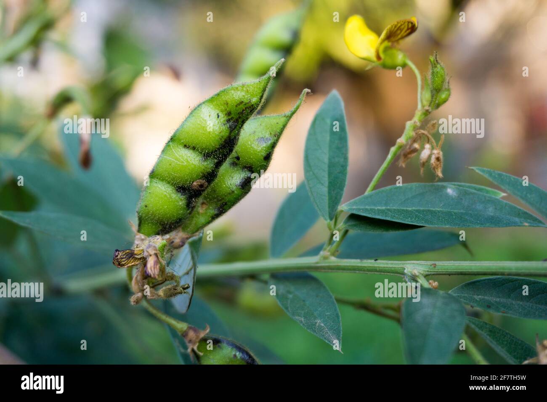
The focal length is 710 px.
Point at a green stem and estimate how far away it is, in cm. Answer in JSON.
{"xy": [394, 149], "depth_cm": 19.1}
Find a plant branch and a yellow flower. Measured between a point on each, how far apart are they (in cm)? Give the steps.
Plant branch: pixel (371, 307), depth ≈ 22.3 cm
Yellow flower: pixel (372, 40), depth ≈ 20.7 cm
Offset in the image plane ≈ 8.0 cm
Depth offset = 22.3 − 20.7 = 1.6 cm
Straight-line distance = √(offset in the image plane² + depth offset²) = √(8.0² + 1.6²) = 8.2 cm
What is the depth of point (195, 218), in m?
0.198
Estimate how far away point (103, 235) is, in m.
0.239
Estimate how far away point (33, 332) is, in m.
0.314
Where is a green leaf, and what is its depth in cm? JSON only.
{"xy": [392, 244], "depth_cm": 22.5}
